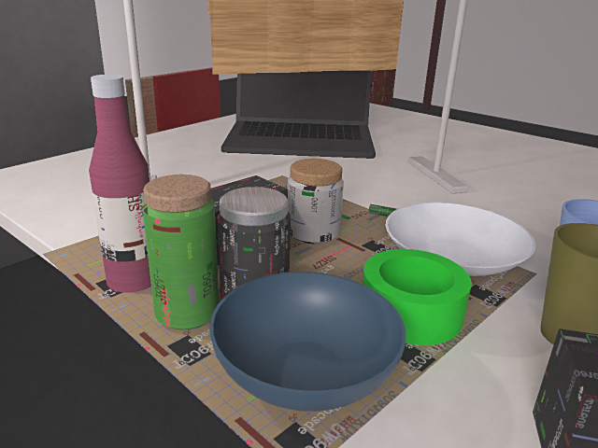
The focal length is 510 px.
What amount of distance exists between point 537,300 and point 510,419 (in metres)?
0.200

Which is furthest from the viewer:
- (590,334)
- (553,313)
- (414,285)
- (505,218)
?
(505,218)

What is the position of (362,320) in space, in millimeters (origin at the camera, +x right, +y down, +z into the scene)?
(61, 94, 499)

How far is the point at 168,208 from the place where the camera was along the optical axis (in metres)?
0.452

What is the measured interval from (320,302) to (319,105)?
75.4 cm

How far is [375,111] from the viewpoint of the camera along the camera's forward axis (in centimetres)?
136.0

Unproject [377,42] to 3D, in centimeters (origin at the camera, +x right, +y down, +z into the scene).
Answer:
(11.7, -27.4, 77.8)

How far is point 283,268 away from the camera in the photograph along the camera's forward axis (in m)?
0.535

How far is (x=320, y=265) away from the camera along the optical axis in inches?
25.10

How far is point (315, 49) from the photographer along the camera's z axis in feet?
2.496

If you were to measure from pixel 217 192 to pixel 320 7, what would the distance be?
0.316m

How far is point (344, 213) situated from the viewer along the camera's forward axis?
0.779m

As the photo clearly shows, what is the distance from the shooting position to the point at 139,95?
725 mm

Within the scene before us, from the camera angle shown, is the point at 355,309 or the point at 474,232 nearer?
the point at 355,309

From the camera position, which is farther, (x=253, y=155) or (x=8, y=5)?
(x=8, y=5)

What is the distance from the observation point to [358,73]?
3.854ft

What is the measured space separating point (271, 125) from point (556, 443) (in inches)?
35.91
